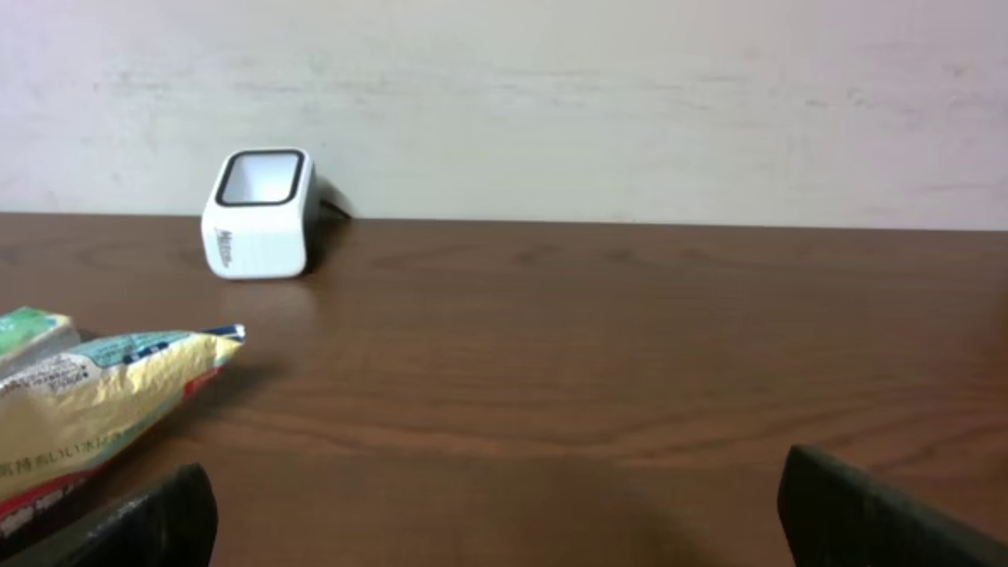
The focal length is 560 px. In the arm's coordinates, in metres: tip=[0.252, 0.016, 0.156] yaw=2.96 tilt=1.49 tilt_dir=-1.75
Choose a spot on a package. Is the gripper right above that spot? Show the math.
Package: at (36, 426)
Going straight down, the gripper lands: below the image
Gap right in the image ≈ -0.205 m
Gap up in the image ≈ 0.121 m
Image right, in the arm's axes = (cos(yaw), sin(yaw)) = (cos(2.96), sin(2.96)) = (-0.984, 0.181)
Image up, in the arm's axes = (-sin(yaw), cos(yaw)) = (-0.181, -0.984)
Move = gap right × image right + gap up × image up = -0.205 × (-0.984, 0.181) + 0.121 × (-0.181, -0.984) = (0.180, -0.156) m
Goal = tip + move = (0.252, 0.016) + (0.180, -0.156) = (0.432, -0.140) m
Length of the move = √(0.180² + (-0.156)²) = 0.238 m
Lined up (within 0.02 m)? 0.238 ≥ 0.02, so no
